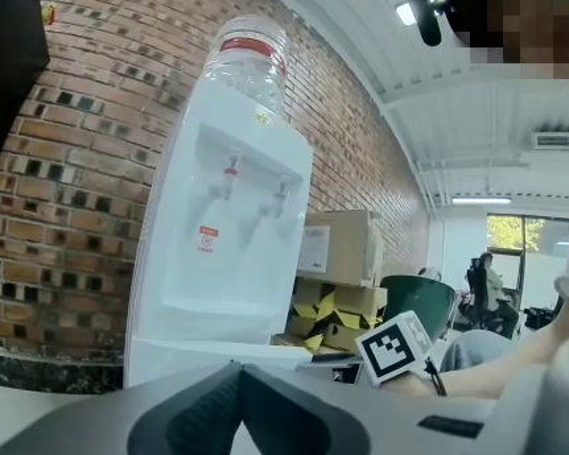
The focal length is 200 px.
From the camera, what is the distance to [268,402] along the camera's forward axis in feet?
0.216

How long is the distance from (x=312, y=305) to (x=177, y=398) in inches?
29.63

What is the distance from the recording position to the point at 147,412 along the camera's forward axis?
0.121 feet

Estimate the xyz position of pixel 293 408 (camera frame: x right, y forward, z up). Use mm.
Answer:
(6, 56, -66)

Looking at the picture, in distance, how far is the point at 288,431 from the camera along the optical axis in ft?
0.181

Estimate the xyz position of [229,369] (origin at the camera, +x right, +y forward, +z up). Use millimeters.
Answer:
(-25, 80, -70)

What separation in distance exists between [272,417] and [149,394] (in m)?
0.053

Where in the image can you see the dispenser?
(225, 245)

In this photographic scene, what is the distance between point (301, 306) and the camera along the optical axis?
29.77 inches

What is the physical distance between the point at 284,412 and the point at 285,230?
399 millimetres

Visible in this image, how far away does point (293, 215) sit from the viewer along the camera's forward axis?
46.9 cm

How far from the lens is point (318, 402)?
0.187ft

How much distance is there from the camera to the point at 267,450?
6.0cm

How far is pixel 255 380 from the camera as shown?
7.4 centimetres

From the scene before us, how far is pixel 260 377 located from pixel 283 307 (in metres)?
0.358
